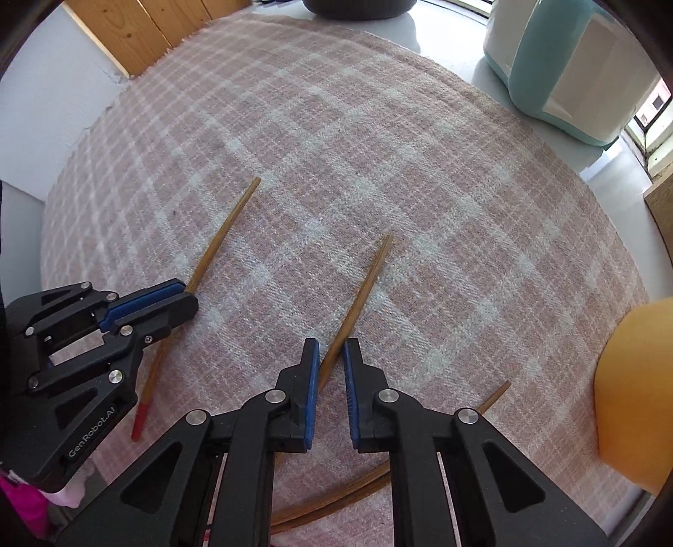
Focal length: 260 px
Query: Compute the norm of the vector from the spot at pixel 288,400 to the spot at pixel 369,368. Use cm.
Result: Approximately 3.7 cm.
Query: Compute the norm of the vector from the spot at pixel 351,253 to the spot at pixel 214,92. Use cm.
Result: Approximately 21.6 cm.
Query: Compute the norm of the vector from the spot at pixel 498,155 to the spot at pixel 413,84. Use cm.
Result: Approximately 8.7 cm.
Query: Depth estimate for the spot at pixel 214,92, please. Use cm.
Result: Around 18.5 cm.
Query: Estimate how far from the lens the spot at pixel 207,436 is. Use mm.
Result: The depth is 60 mm.
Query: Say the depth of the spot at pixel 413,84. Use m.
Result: It's about 0.153 m away.
